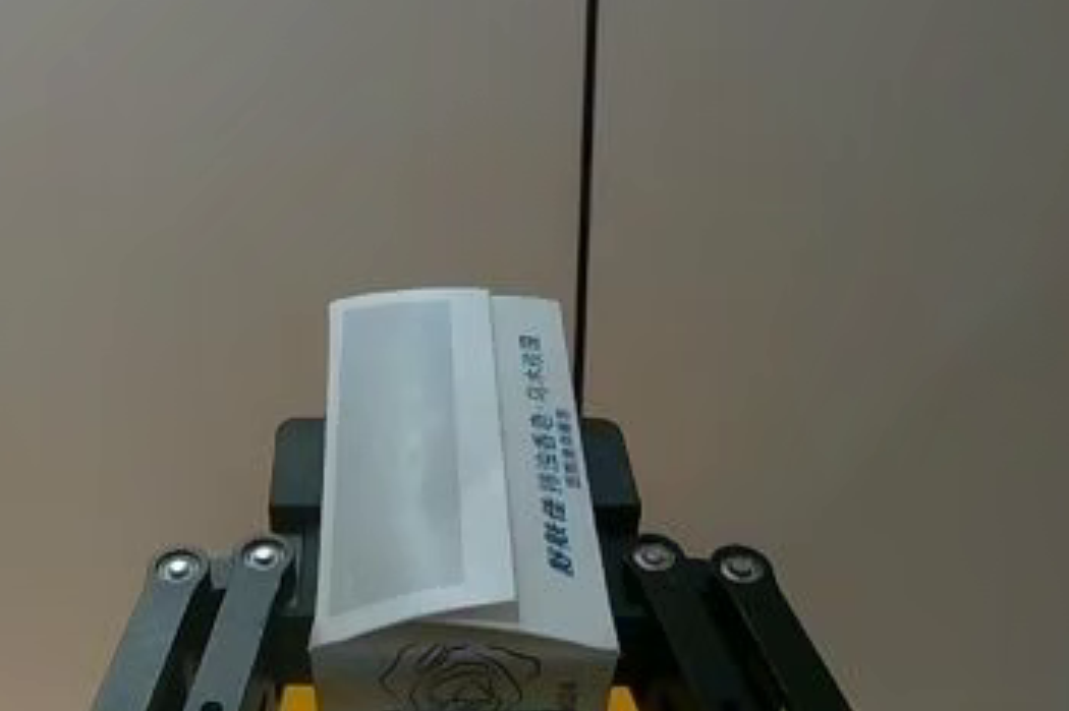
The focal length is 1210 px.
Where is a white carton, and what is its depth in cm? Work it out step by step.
Position in the image: (465, 599)
Opposite edges: (321, 506), (587, 500)
Apparent span = √((587 − 321)² + (506 − 500)²) = 266 px
Actual span ≈ 3.3 cm
Depth = focal length × actual span / apparent span = 1210 × 3.3 / 266 = 15.0 cm
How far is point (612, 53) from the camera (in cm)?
41.5
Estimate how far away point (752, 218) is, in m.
0.427
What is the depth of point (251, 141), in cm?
41.5
